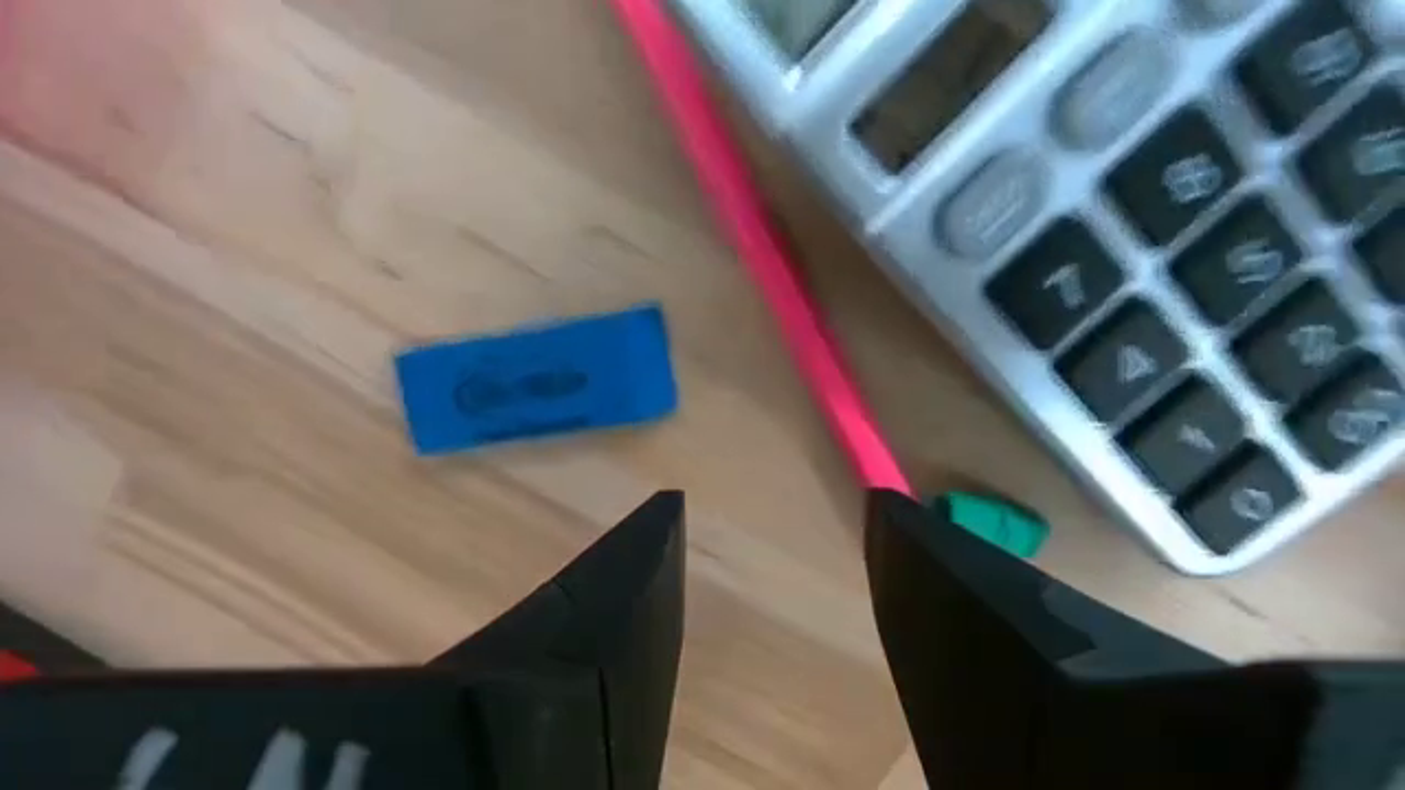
Prompt: To put a marker next to the blue eraser on the side farthest from the calculator, should it go on the left or right of the blue eraser in the photo? Format: JSON
Response: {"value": "left"}

Prompt: Suppose a robot drags the calculator a little to the left. Relative to the image, is that away from the centre or toward the centre? Format: JSON
Response: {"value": "toward the centre"}

Prompt: If objects were handed over in order from the top of the image to the bottom, which of the calculator or the blue eraser would be handed over first? Format: JSON
Response: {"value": "the calculator"}

Prompt: If rows were numbered upward starting from the bottom edge, which of the calculator or the blue eraser would be in a lower-numbered row? Format: JSON
Response: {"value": "the blue eraser"}

